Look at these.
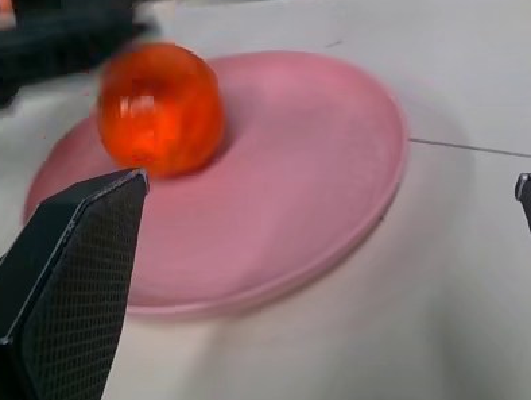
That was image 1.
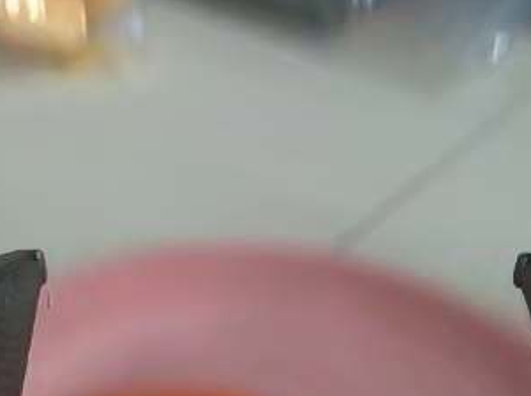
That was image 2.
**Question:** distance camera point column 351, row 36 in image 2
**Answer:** ~467 mm.

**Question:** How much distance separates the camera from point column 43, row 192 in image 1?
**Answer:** ~284 mm.

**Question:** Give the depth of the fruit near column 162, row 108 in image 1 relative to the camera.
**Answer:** ~256 mm.

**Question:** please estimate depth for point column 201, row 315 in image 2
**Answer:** ~219 mm.

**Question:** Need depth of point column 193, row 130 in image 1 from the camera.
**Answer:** ~265 mm.

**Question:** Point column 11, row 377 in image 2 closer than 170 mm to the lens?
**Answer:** Yes.

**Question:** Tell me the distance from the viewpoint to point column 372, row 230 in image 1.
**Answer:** ~234 mm.

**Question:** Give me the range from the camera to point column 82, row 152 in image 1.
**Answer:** ~307 mm.

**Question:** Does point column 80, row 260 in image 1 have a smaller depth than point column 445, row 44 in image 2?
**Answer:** Yes.

